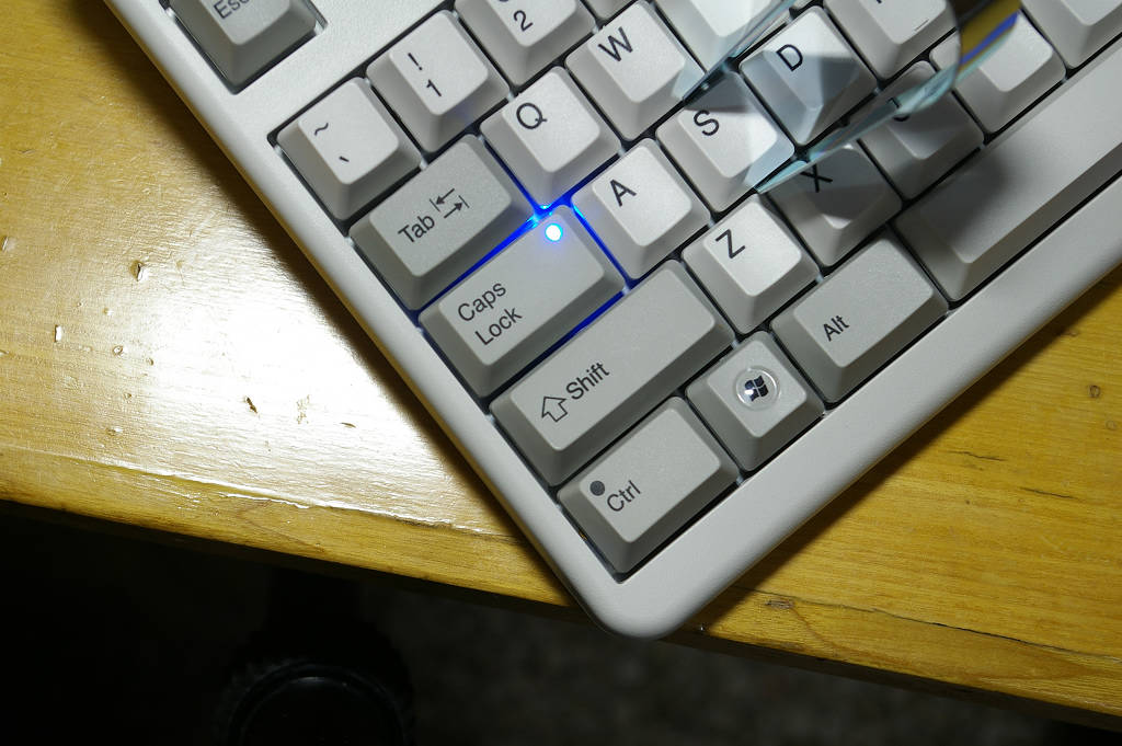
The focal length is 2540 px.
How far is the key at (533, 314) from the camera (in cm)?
43.0
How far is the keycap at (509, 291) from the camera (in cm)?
43.0
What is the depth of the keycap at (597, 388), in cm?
43.1
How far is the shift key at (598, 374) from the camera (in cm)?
43.1
